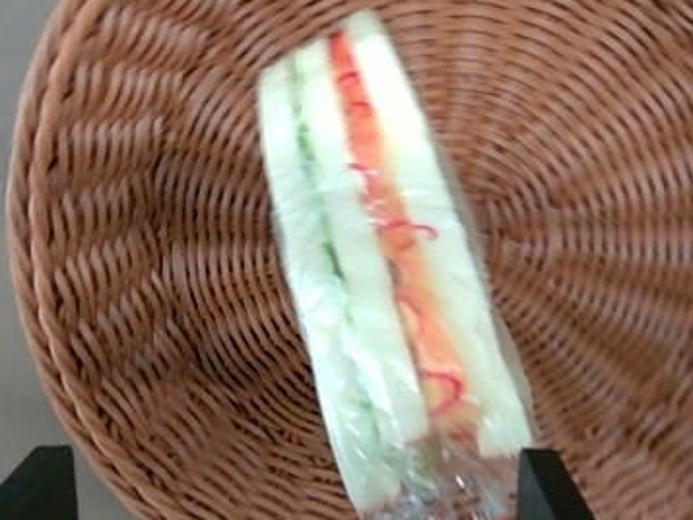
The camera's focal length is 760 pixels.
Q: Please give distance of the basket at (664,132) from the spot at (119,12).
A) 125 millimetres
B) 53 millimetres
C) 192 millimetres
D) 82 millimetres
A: C) 192 millimetres
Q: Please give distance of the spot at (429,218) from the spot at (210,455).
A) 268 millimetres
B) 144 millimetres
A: B) 144 millimetres
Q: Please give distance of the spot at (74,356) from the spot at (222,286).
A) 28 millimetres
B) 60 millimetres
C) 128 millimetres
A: B) 60 millimetres
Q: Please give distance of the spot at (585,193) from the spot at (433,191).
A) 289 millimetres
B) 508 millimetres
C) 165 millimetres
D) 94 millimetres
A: D) 94 millimetres
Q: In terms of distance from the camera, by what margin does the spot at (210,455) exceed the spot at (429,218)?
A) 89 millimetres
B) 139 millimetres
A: A) 89 millimetres
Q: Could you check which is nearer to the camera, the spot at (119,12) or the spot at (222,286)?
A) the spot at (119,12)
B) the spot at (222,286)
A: A) the spot at (119,12)
